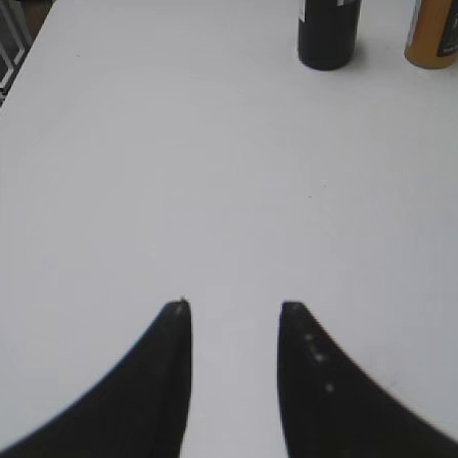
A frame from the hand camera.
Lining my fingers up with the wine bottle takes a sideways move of 99 mm to the right.
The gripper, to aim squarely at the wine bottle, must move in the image up.
